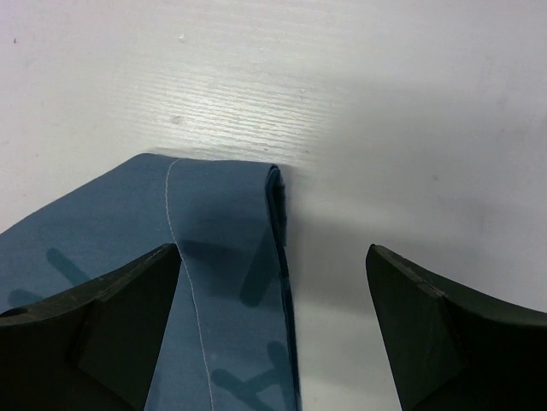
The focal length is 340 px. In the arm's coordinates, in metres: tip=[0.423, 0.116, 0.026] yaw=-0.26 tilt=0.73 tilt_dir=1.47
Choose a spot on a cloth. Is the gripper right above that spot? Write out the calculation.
Cloth: at (220, 209)
Spot straight below the gripper: (274, 245)
Offset right in the image ≈ -0.025 m
Offset up in the image ≈ 0.017 m
Image right, in the arm's axes = (cos(yaw), sin(yaw)) = (cos(-0.26), sin(-0.26)) = (0.966, -0.257)
Image up, in the arm's axes = (-sin(yaw), cos(yaw)) = (0.257, 0.966)
Move = offset right × image right + offset up × image up = -0.025 × (0.966, -0.257) + 0.017 × (0.257, 0.966) = (-0.020, 0.023) m
New position = tip + move = (0.423, 0.116) + (-0.020, 0.023) = (0.403, 0.139) m
Length of the move = √((-0.020)² + 0.023²) = 0.030 m
Lined up (within 0.02 m)? 0.030 ≥ 0.02, so no
